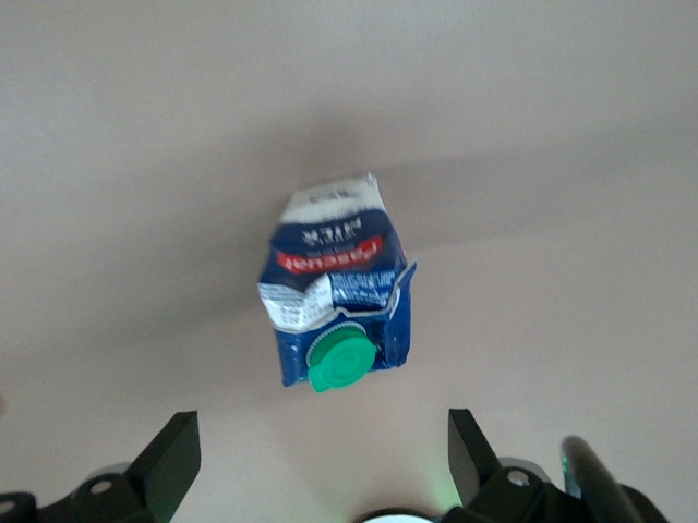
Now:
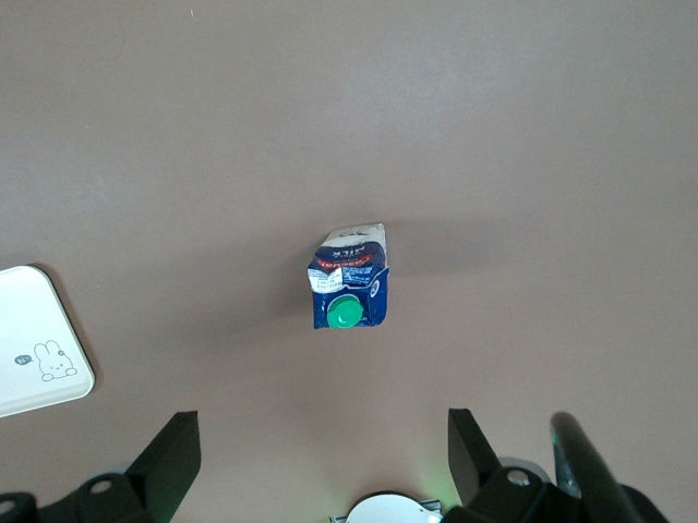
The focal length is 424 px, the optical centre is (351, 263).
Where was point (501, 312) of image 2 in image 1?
[555, 292]
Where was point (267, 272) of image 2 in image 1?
[206, 257]
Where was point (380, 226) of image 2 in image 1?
[371, 177]
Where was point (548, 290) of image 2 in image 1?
[628, 258]
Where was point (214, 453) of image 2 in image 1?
hidden
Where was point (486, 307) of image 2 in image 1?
[535, 287]
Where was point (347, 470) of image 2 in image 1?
[346, 487]
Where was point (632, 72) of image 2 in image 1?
out of view
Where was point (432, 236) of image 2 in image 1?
[454, 188]
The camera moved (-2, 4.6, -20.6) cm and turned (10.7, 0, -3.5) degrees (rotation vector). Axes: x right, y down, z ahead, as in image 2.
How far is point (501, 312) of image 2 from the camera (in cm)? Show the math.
Match in image 1: (555, 292)
Lens distortion: small
Without the rotation = (555, 292) rotated by (-10.7, 0, 3.5) degrees = (557, 387)
Disparity in y = 387 − 312 = 75 px
Pixels from centre = 387 − 263 = 124 px
Depth = (focal length × move down − pixels from centre × move ahead) / disparity = (424 × 4.6 − 124 × (-20.6)) / 75 = (1950.4 − (-2554.4)) / 75 = 4504.8 / 75 = 60.1 cm
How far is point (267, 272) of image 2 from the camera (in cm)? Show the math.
Match in image 1: (206, 257)
Lens distortion: small
Without the rotation = (206, 257) rotated by (-10.7, 0, 3.5) degrees = (202, 328)
Disparity in x = 202 − 267 = -65 px
Pixels from centre = 202 − 351 = -149 px
Depth = (focal length × move right − pixels from centre × move ahead) / disparity = (424 × (-2) − (-149) × (-20.6)) / (-65) = (-848 − 3069.4) / (-65) = -3917.4 / (-65) = 60.3 cm
